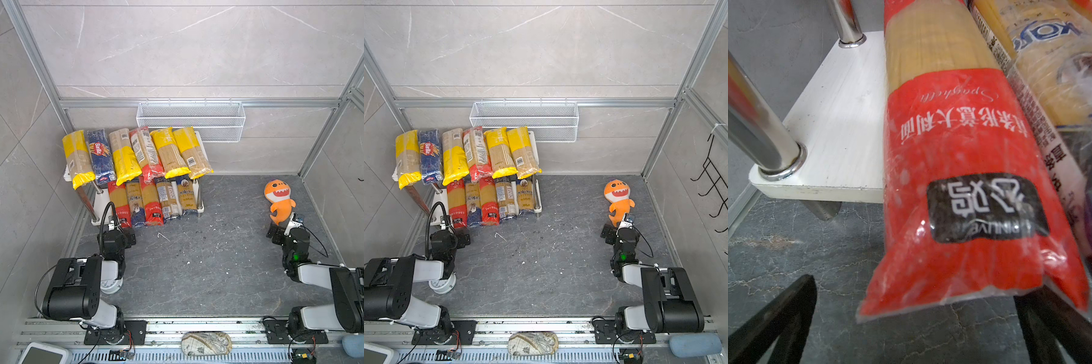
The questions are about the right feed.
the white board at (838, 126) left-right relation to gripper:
left
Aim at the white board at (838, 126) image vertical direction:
up
